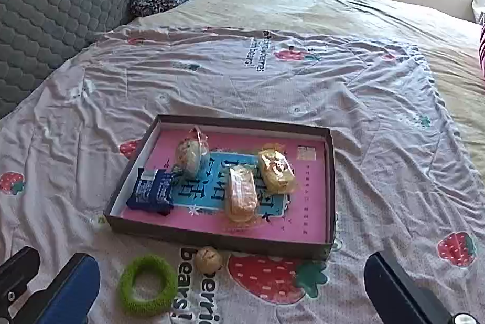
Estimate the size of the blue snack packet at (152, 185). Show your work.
Physical span ~ 6.1 cm
Opposite edges: (148, 211), (156, 169)
Span in the image = sqrt((156 - 148)**2 + (211 - 169)**2) = 43 px
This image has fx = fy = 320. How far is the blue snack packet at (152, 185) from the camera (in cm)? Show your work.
Depth = focal length * physical span / span in the image = 320 * 6.1 / 43 = 45.4 cm
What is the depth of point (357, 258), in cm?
36.3
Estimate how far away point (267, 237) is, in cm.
39.3
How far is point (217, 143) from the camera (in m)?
0.528
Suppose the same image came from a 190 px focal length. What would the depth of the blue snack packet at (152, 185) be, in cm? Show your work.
Depth = focal length * physical span / span in the image = 190 * 6.1 / 43 = 27.0 cm
